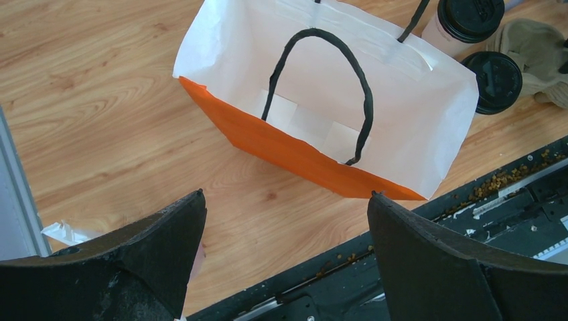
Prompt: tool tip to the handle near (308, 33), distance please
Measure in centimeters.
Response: about 18.4 centimeters

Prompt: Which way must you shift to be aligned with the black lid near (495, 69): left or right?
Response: right

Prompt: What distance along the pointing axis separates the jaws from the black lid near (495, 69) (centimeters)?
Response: about 26.2 centimeters

